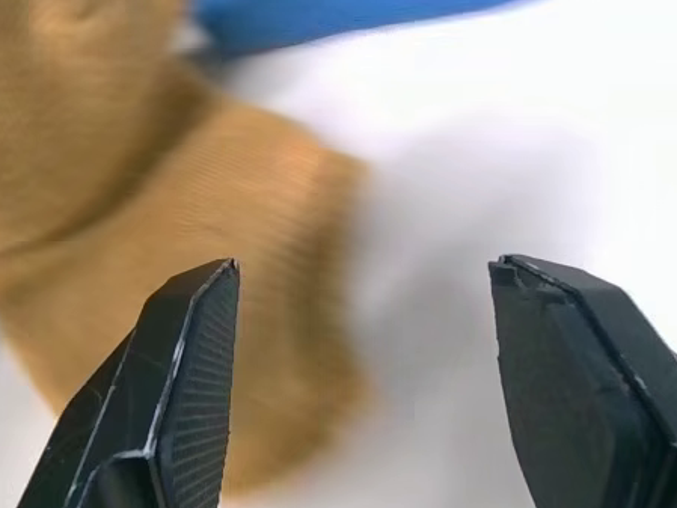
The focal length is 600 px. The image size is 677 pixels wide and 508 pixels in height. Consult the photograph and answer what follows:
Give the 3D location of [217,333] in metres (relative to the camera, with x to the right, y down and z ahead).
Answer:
(-0.017, 0.011, 0.083)

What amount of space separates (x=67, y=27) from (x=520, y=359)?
0.316ft

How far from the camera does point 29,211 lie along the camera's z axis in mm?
125

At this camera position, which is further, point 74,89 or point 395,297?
point 395,297

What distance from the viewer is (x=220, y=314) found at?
0.09 meters

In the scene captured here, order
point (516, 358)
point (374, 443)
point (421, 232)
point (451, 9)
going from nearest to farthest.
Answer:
1. point (516, 358)
2. point (374, 443)
3. point (421, 232)
4. point (451, 9)

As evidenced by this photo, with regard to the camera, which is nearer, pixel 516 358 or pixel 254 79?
pixel 516 358

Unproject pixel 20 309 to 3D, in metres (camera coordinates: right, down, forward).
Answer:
(-0.076, 0.013, 0.139)

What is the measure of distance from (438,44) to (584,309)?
139mm

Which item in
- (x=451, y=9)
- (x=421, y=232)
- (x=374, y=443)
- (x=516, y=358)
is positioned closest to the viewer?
(x=516, y=358)

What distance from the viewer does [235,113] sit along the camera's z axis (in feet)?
0.52

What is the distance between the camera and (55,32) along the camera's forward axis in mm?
104

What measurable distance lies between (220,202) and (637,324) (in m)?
0.10

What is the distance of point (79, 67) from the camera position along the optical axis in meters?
0.11

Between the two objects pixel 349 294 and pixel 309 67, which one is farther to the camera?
pixel 309 67

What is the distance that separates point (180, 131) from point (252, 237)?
3.6 cm

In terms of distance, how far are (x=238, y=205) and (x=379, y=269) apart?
38 mm

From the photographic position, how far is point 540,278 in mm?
87

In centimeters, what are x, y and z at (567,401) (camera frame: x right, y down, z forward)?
(2.7, 1.7, 7.2)

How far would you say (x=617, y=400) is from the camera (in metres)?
0.07

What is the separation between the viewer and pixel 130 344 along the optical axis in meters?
0.07

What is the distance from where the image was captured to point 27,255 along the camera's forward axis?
0.14 meters
